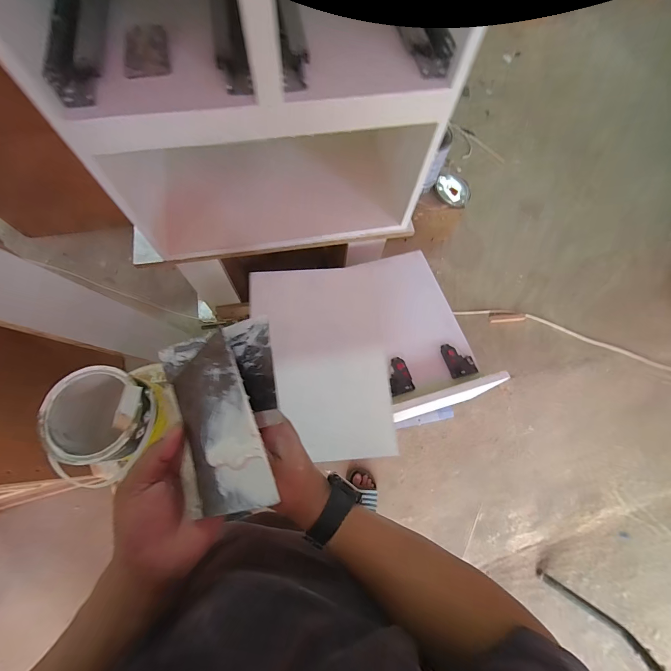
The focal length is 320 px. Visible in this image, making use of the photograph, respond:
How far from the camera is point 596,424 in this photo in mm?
1278

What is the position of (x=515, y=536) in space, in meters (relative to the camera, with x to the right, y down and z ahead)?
(0.672, 0.747, 1.196)

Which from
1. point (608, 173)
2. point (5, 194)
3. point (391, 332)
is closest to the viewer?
point (391, 332)

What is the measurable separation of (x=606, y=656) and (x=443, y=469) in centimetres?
86.7

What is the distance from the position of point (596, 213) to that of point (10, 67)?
2.198 meters

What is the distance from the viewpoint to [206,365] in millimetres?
279

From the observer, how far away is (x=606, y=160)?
1.670 m

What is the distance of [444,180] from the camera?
1216mm

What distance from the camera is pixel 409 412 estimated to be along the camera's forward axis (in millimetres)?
893

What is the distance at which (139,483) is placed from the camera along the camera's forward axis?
0.256m

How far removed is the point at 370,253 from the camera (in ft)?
3.341

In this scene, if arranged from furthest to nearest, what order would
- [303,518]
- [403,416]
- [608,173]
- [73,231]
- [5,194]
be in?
[608,173]
[73,231]
[5,194]
[403,416]
[303,518]

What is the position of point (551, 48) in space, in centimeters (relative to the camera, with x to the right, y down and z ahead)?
(129.8, -172.7, 193.5)

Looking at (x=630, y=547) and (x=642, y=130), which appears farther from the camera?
(x=642, y=130)

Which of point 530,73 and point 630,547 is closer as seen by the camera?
point 630,547

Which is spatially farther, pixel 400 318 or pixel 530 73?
pixel 530 73

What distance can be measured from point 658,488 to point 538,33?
2.556 m

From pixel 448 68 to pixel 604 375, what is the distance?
1.342 meters

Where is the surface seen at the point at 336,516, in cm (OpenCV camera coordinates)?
(0.1, 16.0, 28.3)

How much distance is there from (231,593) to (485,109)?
2.284 m

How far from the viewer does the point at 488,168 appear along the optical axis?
64.77 inches

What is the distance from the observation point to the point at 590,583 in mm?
1176

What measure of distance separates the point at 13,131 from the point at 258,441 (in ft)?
5.000
